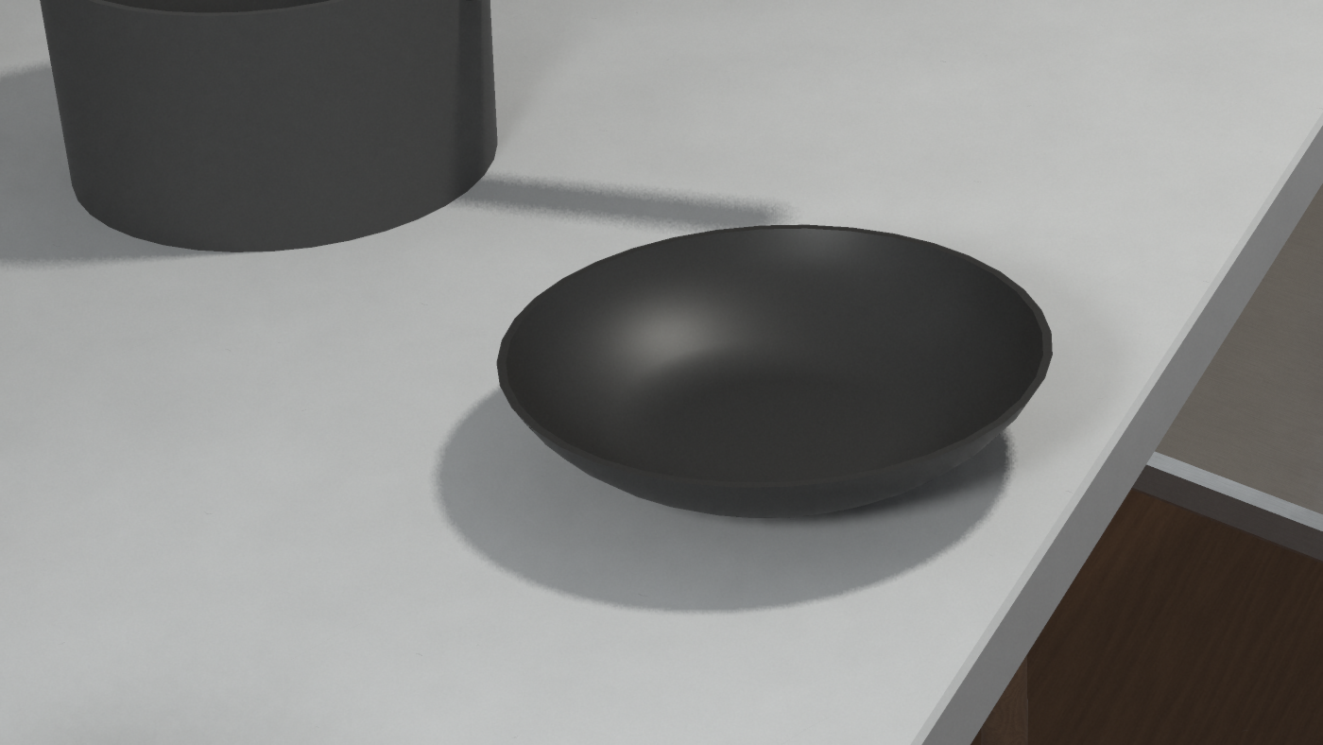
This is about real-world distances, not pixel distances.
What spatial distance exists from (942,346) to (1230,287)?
13.7 centimetres

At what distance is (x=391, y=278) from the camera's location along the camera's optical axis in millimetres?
1327

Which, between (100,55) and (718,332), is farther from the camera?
(100,55)

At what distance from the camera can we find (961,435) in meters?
1.182

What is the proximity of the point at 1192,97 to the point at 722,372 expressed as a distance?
283mm

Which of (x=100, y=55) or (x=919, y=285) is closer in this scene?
(x=919, y=285)

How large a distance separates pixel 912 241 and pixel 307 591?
9.86 inches

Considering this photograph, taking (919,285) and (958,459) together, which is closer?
(958,459)

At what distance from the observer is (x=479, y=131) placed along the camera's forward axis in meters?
1.389

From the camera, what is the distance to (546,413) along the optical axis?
1189mm

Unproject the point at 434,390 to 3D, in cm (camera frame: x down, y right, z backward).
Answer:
(0.6, -7.7, -125.0)

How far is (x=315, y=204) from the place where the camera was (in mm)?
1345

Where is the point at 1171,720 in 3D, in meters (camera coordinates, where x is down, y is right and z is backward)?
(0.247, 0.361, -2.605)

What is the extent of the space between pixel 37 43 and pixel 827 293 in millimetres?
437

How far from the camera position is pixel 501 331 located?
1.286 metres

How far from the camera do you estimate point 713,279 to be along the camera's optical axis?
4.135 ft

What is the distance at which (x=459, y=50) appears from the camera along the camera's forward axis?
1.360 meters

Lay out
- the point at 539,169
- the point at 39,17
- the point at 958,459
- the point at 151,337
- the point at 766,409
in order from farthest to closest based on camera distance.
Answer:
the point at 39,17 → the point at 539,169 → the point at 151,337 → the point at 766,409 → the point at 958,459

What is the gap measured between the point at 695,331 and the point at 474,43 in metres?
0.181

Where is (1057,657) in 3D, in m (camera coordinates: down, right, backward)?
(0.208, 0.290, -2.684)

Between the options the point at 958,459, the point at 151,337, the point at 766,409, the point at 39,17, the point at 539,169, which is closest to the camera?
the point at 958,459

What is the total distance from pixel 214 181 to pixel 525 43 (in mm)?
211

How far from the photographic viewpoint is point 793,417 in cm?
121.2
